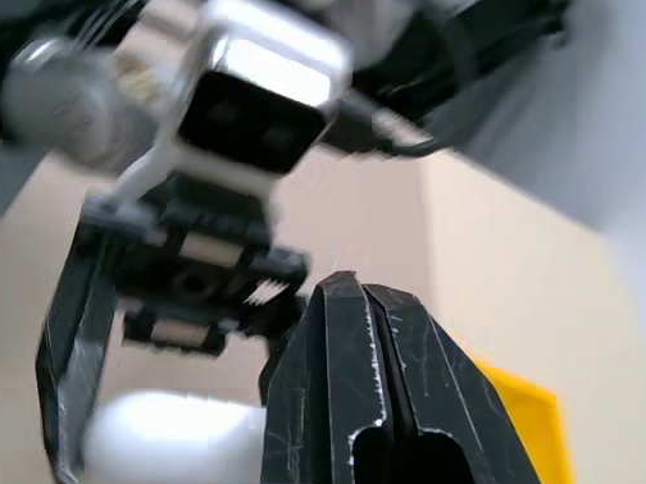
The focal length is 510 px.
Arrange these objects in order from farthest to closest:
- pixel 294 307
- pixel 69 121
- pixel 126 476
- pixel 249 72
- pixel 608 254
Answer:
pixel 608 254 → pixel 69 121 → pixel 294 307 → pixel 249 72 → pixel 126 476

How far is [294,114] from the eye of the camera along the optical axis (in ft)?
0.496

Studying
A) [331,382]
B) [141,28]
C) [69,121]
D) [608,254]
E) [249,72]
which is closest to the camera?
[331,382]

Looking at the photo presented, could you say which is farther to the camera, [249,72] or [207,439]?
[249,72]

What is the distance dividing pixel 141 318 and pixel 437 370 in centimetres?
12.1

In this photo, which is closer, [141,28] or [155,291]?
[155,291]

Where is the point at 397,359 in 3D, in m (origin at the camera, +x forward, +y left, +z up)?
(0.068, -0.010, -0.016)

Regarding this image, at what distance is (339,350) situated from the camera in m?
0.067

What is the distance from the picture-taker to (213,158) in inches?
6.53

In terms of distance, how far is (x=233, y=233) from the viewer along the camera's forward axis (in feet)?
0.507

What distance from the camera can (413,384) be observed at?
2.51 inches

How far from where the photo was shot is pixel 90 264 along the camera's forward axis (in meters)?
0.144

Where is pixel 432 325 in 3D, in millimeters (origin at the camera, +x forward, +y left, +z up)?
(73, -16, -12)

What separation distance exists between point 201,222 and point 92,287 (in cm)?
3.5

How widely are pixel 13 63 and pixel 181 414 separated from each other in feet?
0.753

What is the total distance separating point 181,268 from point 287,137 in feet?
0.174

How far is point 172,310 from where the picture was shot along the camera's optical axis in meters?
0.166

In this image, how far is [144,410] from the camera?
0.101m

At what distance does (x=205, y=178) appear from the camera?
0.563 feet

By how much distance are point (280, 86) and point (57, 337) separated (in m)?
0.088

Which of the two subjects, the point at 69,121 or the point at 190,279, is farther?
the point at 69,121

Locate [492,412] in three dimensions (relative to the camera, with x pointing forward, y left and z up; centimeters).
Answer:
(6.2, -2.1, -2.1)
